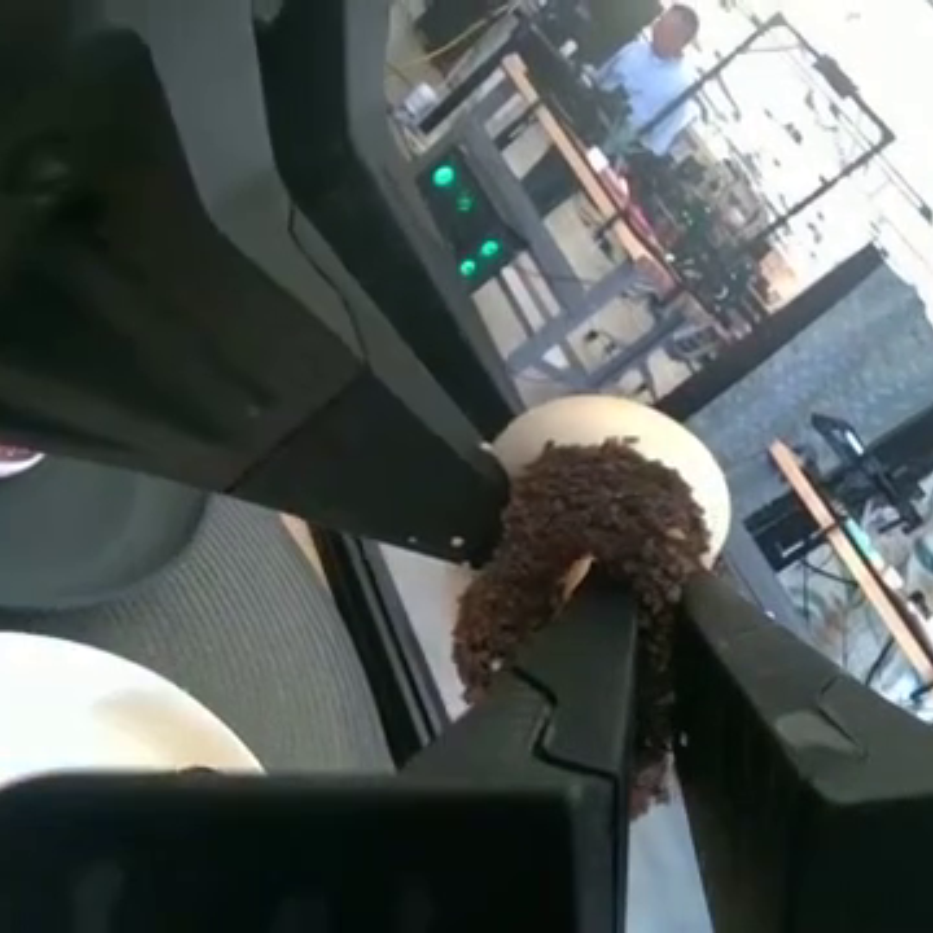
From the end effector fingertips to the chocolate-brown donut at pixel (x=589, y=550) it is 0.4in.
